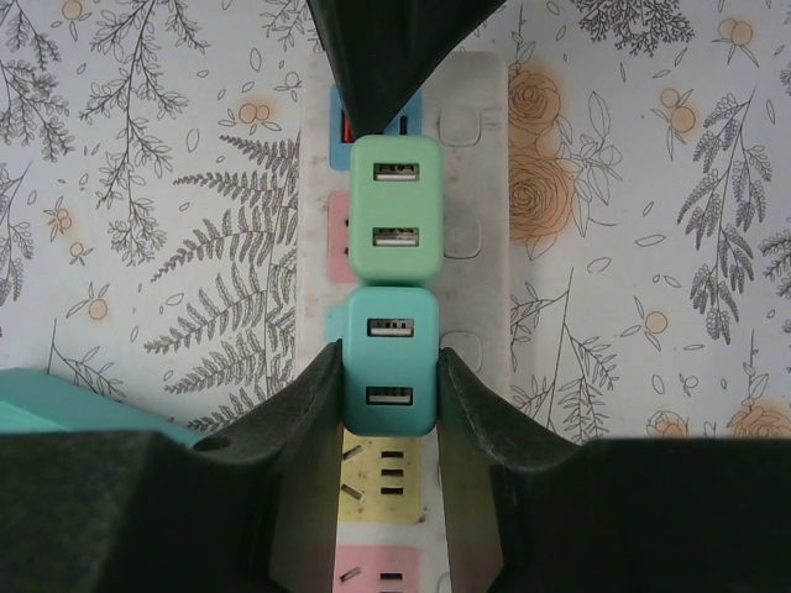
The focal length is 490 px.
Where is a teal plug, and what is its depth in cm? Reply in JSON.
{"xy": [391, 321], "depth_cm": 13.1}
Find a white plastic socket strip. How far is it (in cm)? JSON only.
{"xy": [465, 93], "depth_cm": 18.1}
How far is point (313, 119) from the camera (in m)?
0.18
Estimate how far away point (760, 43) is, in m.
0.21
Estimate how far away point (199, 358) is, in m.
0.20
